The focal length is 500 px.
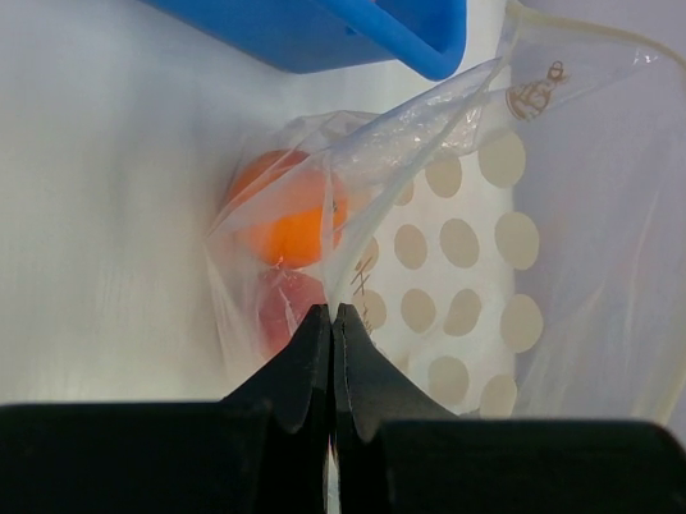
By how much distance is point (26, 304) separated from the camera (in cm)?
23.6

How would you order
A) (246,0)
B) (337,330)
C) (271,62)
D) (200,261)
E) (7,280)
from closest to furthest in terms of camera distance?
(337,330) < (7,280) < (246,0) < (200,261) < (271,62)

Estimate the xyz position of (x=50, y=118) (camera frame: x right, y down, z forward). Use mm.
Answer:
(-149, -71, 247)

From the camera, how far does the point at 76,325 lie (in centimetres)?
25.3

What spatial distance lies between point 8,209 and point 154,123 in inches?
3.76

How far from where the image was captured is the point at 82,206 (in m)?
0.258

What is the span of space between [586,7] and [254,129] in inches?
23.67

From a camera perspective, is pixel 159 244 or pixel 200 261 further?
pixel 200 261

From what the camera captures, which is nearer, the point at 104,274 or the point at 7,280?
the point at 7,280

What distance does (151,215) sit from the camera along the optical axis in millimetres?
288

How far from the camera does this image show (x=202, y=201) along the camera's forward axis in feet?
1.035

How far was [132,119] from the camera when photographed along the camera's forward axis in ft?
0.923

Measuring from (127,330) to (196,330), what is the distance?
45mm

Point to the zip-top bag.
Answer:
(490, 239)

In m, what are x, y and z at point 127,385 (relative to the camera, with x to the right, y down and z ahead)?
(-0.119, 0.071, 0.272)

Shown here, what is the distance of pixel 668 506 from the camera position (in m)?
0.031

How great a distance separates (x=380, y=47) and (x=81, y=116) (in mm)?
176

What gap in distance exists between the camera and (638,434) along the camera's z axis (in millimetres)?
34
